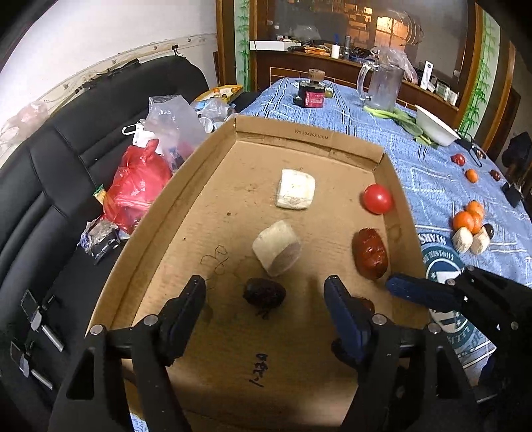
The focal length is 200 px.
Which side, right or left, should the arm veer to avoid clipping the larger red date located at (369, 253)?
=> Left.
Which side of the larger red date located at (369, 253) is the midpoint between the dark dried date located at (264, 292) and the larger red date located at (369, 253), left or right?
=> Left.
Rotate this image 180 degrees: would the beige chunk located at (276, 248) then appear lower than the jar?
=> No.
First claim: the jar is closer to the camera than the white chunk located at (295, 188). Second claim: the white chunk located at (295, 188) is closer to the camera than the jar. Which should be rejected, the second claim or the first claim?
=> The first claim.
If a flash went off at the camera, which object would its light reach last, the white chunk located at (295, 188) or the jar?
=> The jar.
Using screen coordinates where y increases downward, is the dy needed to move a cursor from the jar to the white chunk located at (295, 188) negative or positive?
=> Positive.
